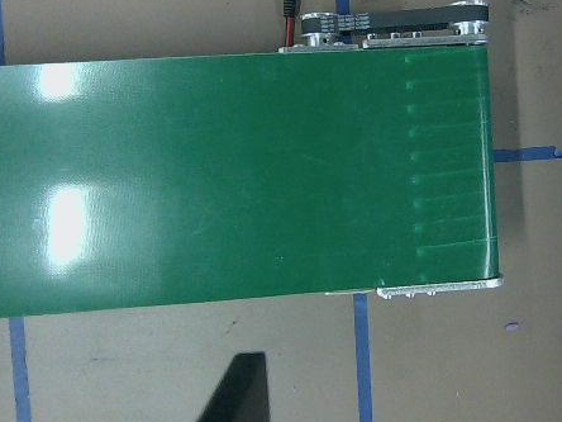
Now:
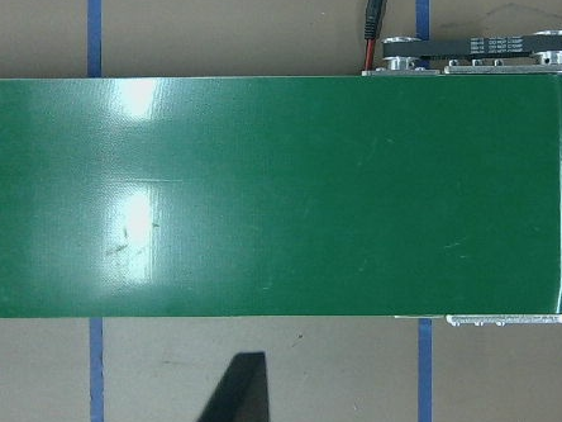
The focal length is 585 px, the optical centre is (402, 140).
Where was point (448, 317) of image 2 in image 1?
[379, 290]
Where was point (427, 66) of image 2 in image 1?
[346, 41]
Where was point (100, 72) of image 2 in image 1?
[4, 59]
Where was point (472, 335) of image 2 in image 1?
[406, 306]
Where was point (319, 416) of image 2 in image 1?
hidden
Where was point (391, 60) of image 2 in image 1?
[311, 36]
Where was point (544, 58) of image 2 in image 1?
[461, 29]
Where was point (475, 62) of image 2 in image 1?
[393, 35]
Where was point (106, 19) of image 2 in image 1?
[7, 5]
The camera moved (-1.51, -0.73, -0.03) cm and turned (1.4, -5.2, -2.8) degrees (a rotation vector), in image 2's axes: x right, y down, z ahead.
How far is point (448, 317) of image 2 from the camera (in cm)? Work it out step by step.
Match in image 1: (379, 290)
Lens distortion: small
Without the rotation = (379, 290) rotated by (-1.4, 5.2, 2.8) degrees = (424, 305)
Shift in x = 424 - 448 = -24 px
Pixels from centre = 424 - 402 = 22 px
Depth = (focal length · move right - pixels from centre · move ahead) / shift = (585 · (-1.51) - 22 · (-0.03)) / (-24) = (-883.35 - (-0.66)) / (-24) = -882.69 / (-24) = 36.8 cm
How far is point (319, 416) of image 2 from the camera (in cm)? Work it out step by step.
Match in image 1: hidden, so can't triangulate
Depth ≈ 43.5 cm
